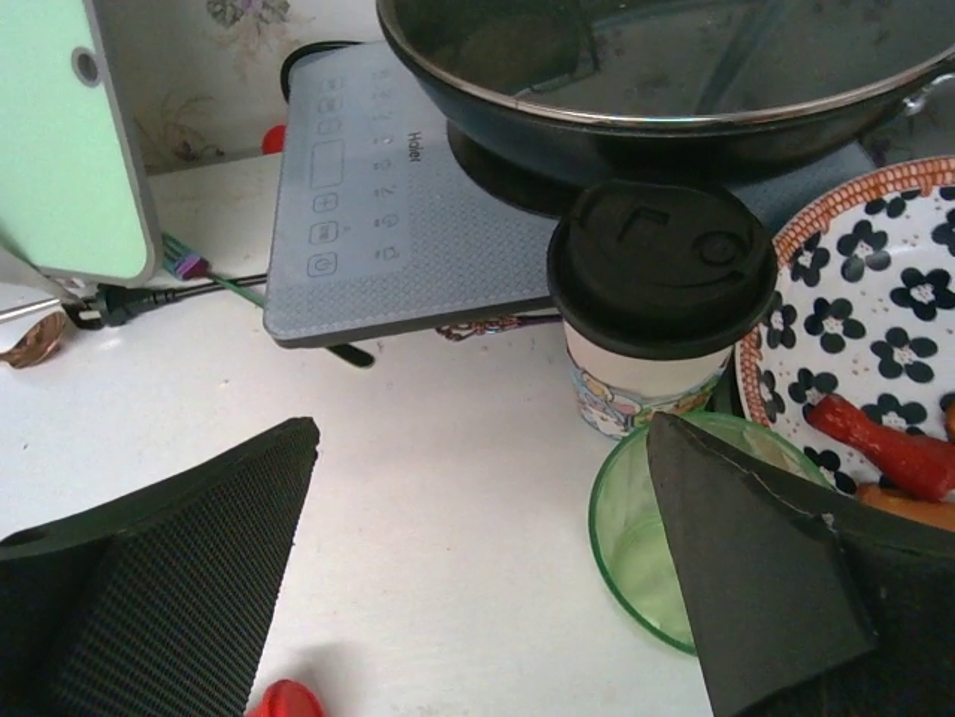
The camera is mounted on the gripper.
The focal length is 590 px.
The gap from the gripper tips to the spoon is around 374 mm.
